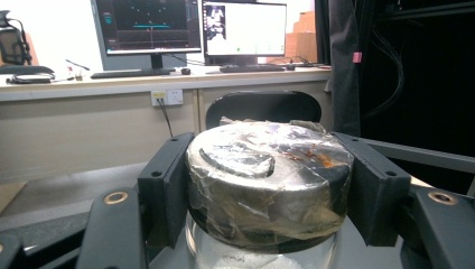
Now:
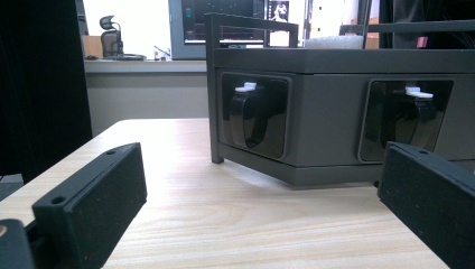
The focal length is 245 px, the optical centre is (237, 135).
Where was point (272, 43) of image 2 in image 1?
[211, 51]
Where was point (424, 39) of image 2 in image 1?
[359, 54]
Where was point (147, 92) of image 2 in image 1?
[62, 121]
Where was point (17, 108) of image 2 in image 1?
out of view
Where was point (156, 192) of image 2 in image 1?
out of view
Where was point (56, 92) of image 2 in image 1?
out of view
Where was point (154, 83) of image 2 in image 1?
[70, 110]
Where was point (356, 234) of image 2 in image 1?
out of view
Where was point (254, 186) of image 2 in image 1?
out of view
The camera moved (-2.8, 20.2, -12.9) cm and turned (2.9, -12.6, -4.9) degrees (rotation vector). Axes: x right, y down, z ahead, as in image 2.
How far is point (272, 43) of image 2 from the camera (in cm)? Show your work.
In image 1: (211, 51)
Lens distortion: small
With the camera's turn undone = (211, 51) rotated by (-2.9, 12.6, 4.9) degrees = (272, 65)
Shift in y = 65 - 43 = 22 px
Pixels from centre = 65 - 135 = -70 px
Depth = (focal length * move down - pixels from centre * move ahead) / shift = (245 * 20.2 - (-70) * (-12.9)) / 22 = (4949 - 903) / 22 = 4046 / 22 = 183.9 cm
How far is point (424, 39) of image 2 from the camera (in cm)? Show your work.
In image 1: (359, 54)
Lens distortion: small
With the camera's turn undone = (359, 54) rotated by (-2.9, 12.6, 4.9) degrees = (440, 71)
Shift in y = 71 - 39 = 32 px
Pixels from centre = 71 - 135 = -64 px
Depth = (focal length * move down - pixels from centre * move ahead) / shift = (245 * 20.2 - (-64) * (-12.9)) / 32 = (4949 - 825.6) / 32 = 4123.4 / 32 = 128.9 cm
